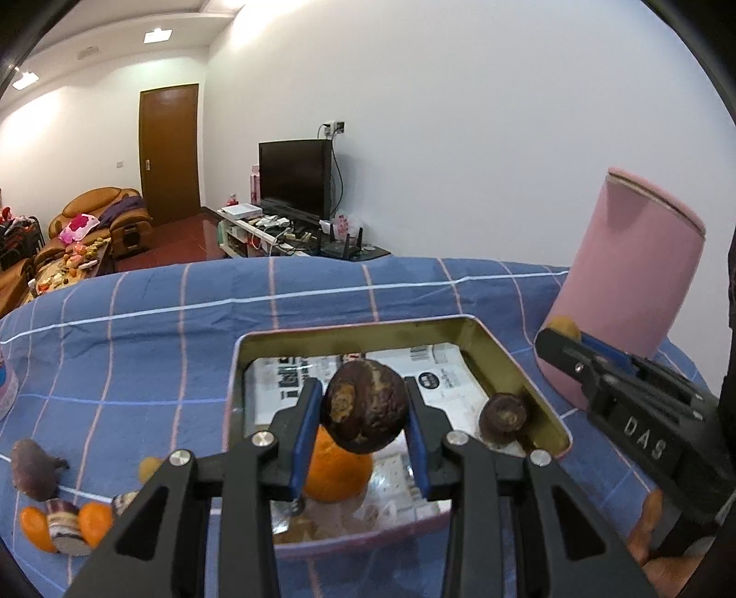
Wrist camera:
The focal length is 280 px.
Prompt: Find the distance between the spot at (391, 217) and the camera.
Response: 130.1cm.

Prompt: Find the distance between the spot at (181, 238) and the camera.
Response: 274.3cm.

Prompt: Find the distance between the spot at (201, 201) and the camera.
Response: 351.4cm.

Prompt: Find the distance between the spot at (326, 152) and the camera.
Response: 125.2cm.

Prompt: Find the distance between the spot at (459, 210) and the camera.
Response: 103.5cm.

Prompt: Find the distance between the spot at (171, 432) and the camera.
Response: 16.2cm.

